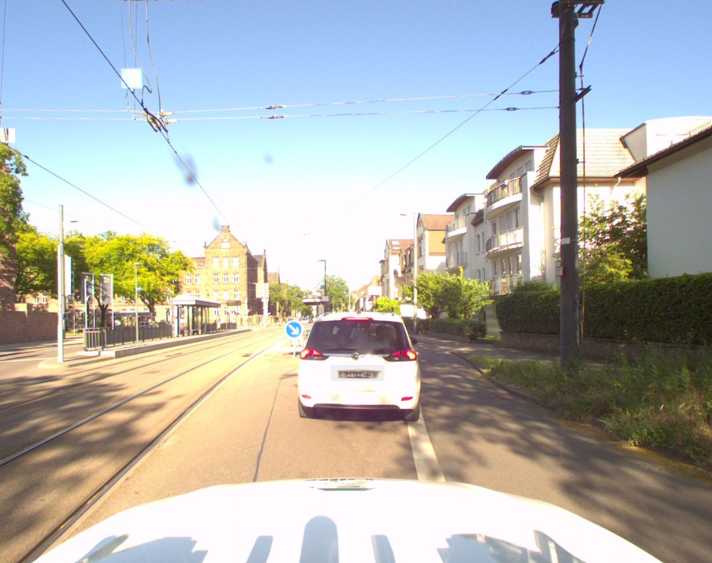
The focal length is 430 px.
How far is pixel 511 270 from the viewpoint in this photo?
28.5m

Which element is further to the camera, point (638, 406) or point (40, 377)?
point (40, 377)

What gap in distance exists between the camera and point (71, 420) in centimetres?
632

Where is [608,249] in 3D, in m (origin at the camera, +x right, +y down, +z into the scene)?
(9.91, -1.17, 17.70)

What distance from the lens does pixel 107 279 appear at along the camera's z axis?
43.7m

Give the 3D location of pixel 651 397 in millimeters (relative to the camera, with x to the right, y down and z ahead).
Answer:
(3882, 1521, 5794)

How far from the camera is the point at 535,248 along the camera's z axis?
83.6ft

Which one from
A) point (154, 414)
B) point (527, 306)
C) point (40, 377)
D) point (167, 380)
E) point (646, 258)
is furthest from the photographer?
point (646, 258)

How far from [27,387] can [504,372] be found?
37.8ft

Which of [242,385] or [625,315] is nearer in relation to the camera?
[242,385]

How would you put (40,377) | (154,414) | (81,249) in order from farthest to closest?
(81,249) > (40,377) > (154,414)

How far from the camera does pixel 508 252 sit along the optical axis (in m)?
28.4

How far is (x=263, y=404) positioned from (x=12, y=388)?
7205 millimetres

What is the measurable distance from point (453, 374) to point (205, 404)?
677 cm

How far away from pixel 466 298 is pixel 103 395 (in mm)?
23236

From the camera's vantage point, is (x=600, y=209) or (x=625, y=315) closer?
(x=625, y=315)

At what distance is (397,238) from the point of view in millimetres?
70532

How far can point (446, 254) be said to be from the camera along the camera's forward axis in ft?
137

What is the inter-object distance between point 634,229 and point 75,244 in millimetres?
61024

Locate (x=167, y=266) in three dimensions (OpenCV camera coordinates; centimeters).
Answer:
(-2526, -183, 5630)

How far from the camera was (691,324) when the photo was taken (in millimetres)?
9728

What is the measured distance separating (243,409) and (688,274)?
1017 cm

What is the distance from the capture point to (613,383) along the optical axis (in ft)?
20.8
